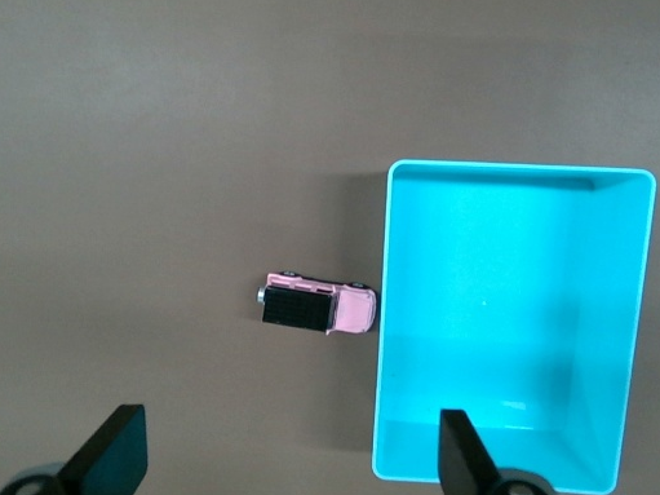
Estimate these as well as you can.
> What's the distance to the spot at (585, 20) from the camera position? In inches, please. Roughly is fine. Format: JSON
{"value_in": 20}
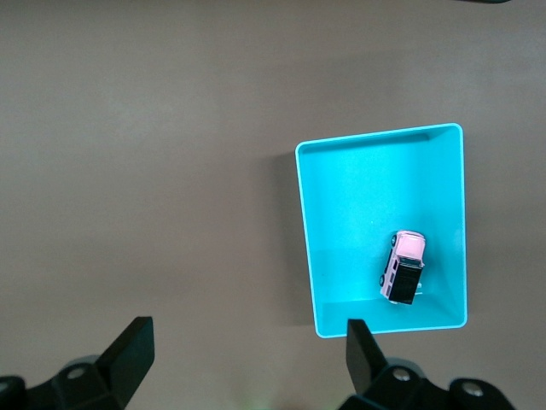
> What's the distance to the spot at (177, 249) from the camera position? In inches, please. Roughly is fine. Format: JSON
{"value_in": 25}
